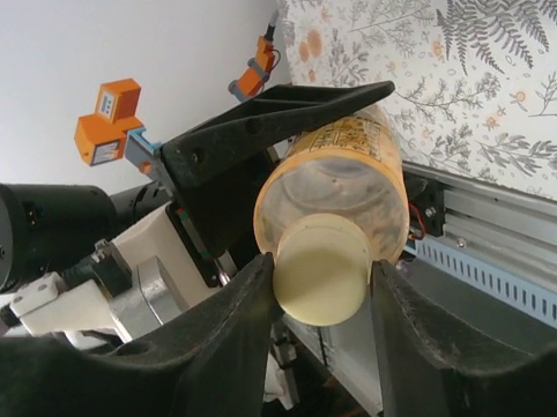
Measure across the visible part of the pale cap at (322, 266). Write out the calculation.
Physical span ≈ 3.6 cm
Opposite edges: (319, 326), (325, 214)
Span in the image = √((325 - 319)² + (326 - 214)²) = 112 px
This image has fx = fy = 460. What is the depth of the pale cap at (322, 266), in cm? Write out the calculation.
Distance = focal length × physical span / span in the image = 460 × 3.6 / 112 = 14.8 cm
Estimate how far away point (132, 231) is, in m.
0.21
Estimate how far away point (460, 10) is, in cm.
41.7
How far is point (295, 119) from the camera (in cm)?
23.0
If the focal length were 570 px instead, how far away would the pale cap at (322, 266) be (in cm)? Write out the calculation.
Distance = focal length × physical span / span in the image = 570 × 3.6 / 112 = 18.3 cm
